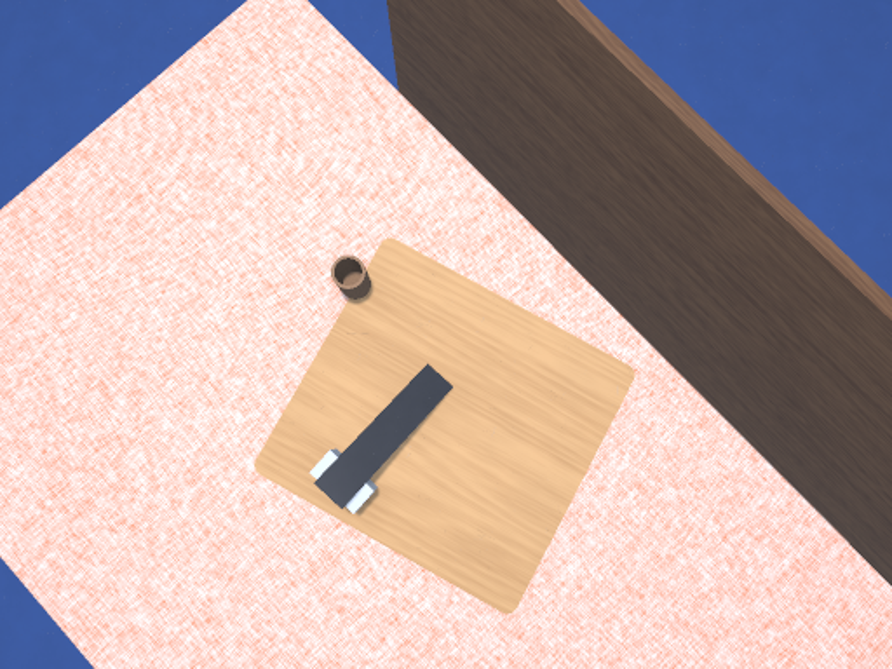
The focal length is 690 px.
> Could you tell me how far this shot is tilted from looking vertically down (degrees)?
8 deg
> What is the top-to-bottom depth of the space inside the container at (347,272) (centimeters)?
6.9 cm
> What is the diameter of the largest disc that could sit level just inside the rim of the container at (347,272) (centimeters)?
3.4 cm
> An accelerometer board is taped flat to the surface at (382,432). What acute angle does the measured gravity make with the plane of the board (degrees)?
72 deg
